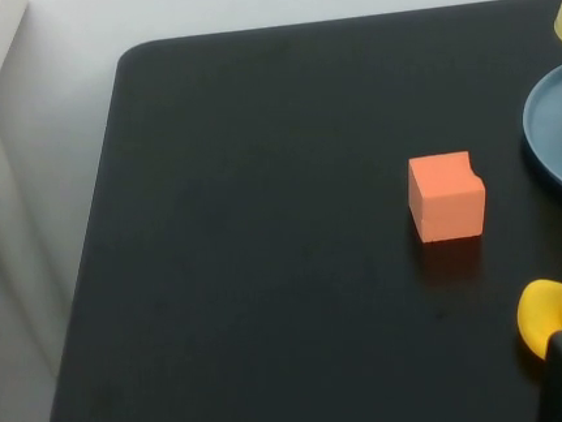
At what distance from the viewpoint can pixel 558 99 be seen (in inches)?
22.87

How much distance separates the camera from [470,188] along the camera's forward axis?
47.0 centimetres

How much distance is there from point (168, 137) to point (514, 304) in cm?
28.7

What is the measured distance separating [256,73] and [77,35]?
18.3cm

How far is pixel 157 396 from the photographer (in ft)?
1.377

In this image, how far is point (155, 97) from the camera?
0.646 metres

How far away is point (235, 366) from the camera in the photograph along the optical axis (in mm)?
429

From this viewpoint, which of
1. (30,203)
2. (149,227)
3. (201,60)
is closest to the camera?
(149,227)

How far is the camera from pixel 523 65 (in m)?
0.629

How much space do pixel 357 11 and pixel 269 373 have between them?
406 millimetres

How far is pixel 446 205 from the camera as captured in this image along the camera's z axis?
0.473 m

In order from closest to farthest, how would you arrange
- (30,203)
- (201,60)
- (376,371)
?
1. (376,371)
2. (201,60)
3. (30,203)

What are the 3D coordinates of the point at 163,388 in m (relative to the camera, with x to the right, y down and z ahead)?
(-0.061, 0.093, 0.423)

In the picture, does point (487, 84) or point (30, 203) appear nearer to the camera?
point (487, 84)

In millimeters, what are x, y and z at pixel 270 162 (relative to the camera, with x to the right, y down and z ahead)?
(-7, -35, 565)

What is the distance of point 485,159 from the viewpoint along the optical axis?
54.3 centimetres

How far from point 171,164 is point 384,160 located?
6.01 inches

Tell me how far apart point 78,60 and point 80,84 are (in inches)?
1.01

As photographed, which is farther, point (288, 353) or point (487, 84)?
point (487, 84)

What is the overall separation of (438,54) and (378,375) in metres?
0.334

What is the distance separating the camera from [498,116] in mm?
580

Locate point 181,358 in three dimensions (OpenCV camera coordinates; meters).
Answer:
(-0.054, 0.081, 0.437)

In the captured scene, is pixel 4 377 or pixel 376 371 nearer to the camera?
pixel 376 371
